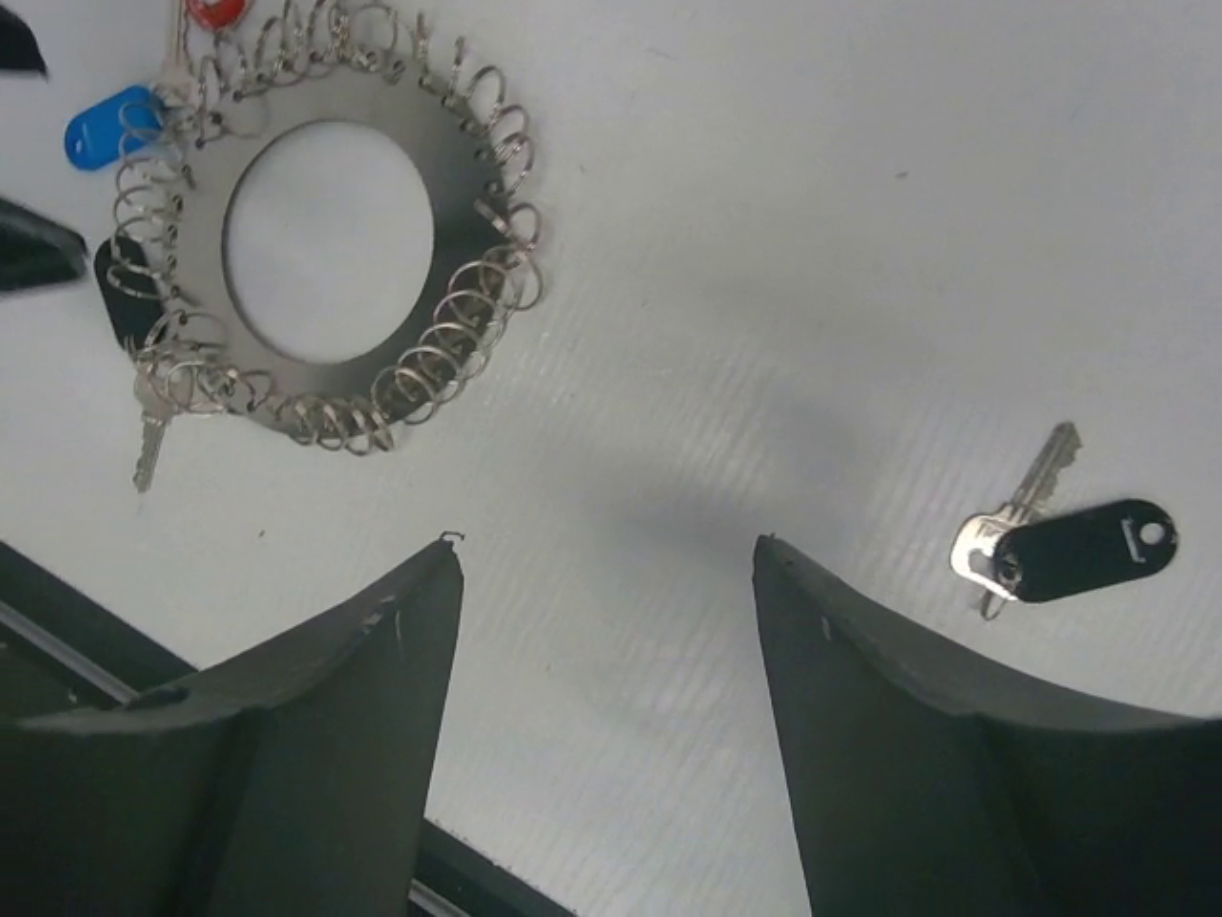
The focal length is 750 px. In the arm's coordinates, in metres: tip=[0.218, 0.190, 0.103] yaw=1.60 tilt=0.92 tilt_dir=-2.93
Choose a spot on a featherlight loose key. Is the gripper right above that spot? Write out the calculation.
Featherlight loose key: at (1070, 547)
Where the gripper would land: (677, 528)
Error right in the image ≈ 0.112 m
Error up in the image ≈ -0.004 m
Image right, in the arm's axes = (cos(yaw), sin(yaw)) = (cos(1.60), sin(1.60)) = (-0.029, 1.000)
Image up, in the arm's axes = (-sin(yaw), cos(yaw)) = (-1.000, -0.029)
Move = error right × image right + error up × image up = 0.112 × (-0.029, 1.000) + (-0.004) × (-1.000, -0.029) = (0.001, 0.112) m
Target = tip + move = (0.218, 0.190) + (0.001, 0.112) = (0.219, 0.302) m
Distance to move = √(0.001² + 0.112²) = 0.112 m
Lined up (within 0.02 m)? 0.112 ≥ 0.02, so no
